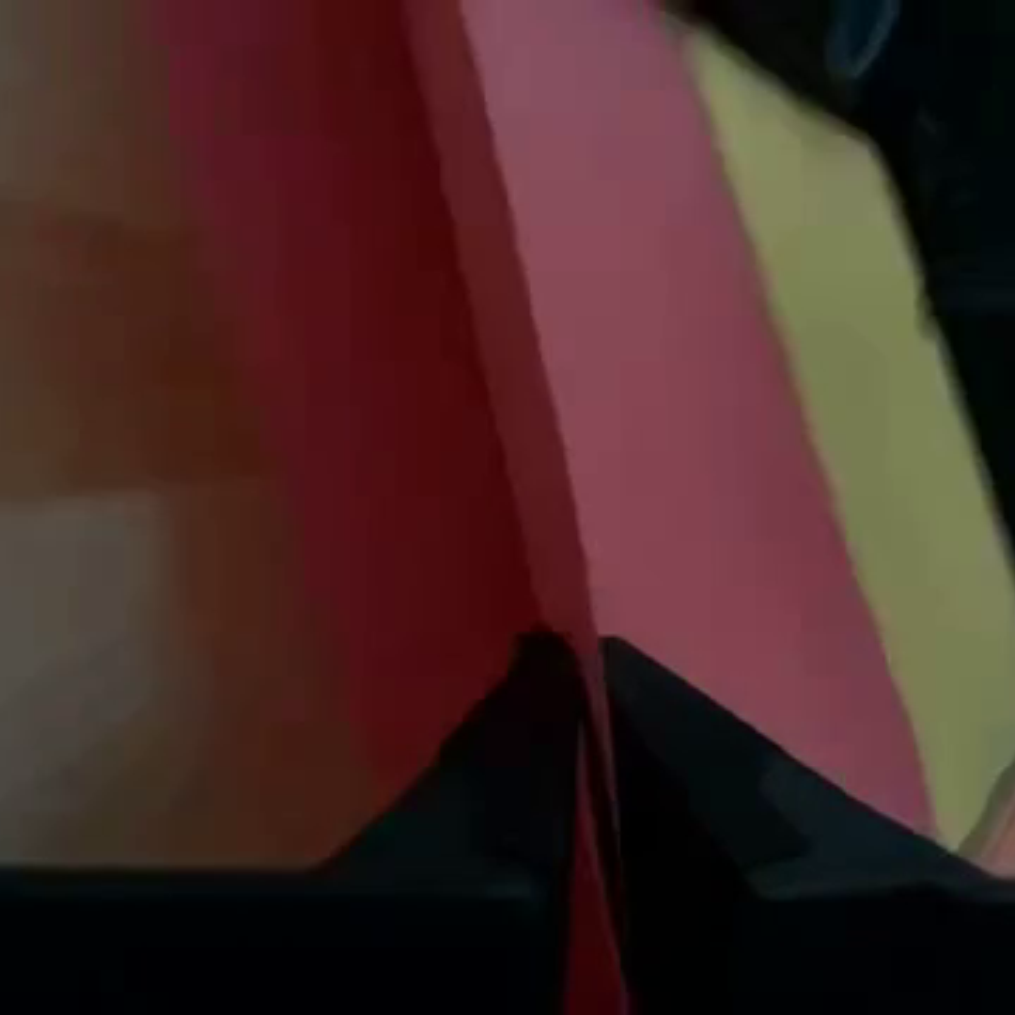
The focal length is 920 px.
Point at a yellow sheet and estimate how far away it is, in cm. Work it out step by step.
Pixel: (807, 181)
Edges: (779, 89), (1001, 773)
Size in the image = √((1001 − 779)² + (773 − 89)²) = 719 px
Physical size ≈ 32.4 cm
Distance from the camera = focal length × physical size ÷ size in the image = 920 × 32.4 ÷ 719 = 41.5 cm
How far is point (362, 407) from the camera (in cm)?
16.9
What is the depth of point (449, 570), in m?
0.174
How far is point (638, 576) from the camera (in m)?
0.226
